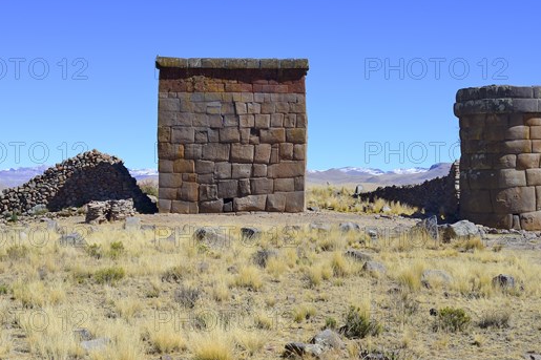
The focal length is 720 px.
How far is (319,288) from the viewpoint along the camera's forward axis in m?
11.0

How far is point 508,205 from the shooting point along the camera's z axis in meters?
18.5

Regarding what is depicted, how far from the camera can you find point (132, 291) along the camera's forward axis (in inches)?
417

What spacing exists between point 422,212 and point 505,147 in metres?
4.98

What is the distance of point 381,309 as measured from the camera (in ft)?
32.3

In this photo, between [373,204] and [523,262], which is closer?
[523,262]

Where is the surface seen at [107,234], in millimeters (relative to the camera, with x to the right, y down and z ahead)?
(-3463, 1162, 15281)

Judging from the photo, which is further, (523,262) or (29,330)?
(523,262)

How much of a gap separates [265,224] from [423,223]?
12.7 ft

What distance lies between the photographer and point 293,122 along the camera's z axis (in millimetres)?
19346

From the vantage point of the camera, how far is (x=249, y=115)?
19184mm

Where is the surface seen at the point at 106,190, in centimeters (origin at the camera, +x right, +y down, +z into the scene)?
(-494, 32, 2165)

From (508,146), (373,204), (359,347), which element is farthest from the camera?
(373,204)

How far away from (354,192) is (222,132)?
11090mm

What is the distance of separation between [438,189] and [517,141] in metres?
6.32

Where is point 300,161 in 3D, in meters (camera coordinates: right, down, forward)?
(0.82, -0.51, 19.39)

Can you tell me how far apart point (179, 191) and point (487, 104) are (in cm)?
829

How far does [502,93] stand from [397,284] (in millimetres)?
8964

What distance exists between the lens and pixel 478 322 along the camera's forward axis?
9.22 m

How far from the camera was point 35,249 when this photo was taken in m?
13.2

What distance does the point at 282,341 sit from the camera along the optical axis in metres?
8.27

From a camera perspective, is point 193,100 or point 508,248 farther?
point 193,100

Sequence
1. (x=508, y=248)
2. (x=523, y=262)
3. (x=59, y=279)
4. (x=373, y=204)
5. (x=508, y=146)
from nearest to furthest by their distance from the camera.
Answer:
1. (x=59, y=279)
2. (x=523, y=262)
3. (x=508, y=248)
4. (x=508, y=146)
5. (x=373, y=204)
